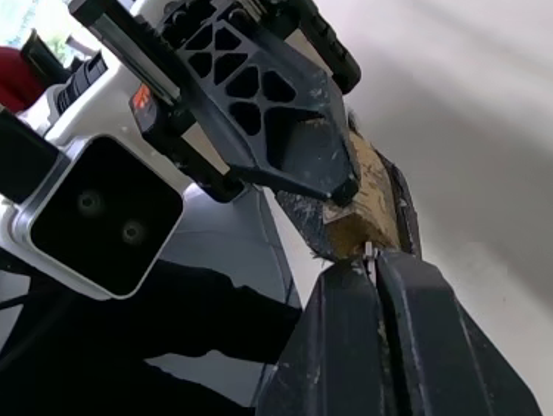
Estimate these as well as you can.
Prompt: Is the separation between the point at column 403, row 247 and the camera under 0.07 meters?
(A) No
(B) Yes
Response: A

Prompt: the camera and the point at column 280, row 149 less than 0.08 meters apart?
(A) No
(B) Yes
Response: A

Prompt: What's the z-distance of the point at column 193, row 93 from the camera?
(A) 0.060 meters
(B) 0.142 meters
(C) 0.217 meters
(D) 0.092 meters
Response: B

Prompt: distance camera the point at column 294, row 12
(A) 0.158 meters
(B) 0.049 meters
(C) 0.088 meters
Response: A

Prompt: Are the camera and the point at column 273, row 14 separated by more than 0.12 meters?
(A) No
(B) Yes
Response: B

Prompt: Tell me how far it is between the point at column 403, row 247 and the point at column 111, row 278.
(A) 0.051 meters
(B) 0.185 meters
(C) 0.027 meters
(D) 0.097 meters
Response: D

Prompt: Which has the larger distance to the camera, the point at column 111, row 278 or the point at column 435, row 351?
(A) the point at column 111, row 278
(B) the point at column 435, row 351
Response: A

